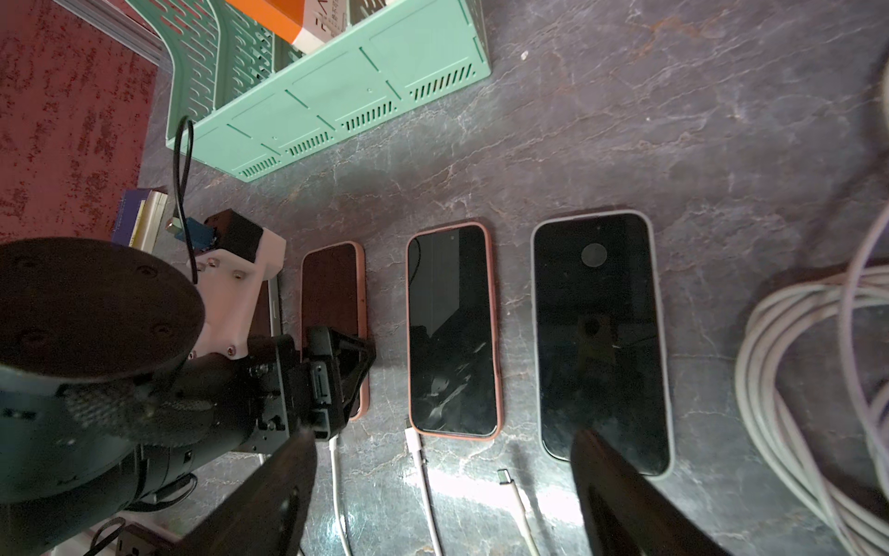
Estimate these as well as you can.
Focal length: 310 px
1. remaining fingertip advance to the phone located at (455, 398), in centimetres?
The axial distance from the jaws to the phone located at (455, 398) is 11 centimetres.
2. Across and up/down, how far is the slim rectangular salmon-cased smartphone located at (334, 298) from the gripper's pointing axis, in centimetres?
In the tool frame, pointing the fingers straight at the slim rectangular salmon-cased smartphone located at (334, 298) calls for a shift of 10 centimetres left and 7 centimetres down.
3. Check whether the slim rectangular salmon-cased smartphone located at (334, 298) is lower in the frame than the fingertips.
No.
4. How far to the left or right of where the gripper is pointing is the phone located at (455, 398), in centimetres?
Measured left/right from the fingertips, the phone located at (455, 398) sits 1 centimetre right.
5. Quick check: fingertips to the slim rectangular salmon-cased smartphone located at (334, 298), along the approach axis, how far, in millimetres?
To be level with the slim rectangular salmon-cased smartphone located at (334, 298), the gripper must still advance 196 millimetres.
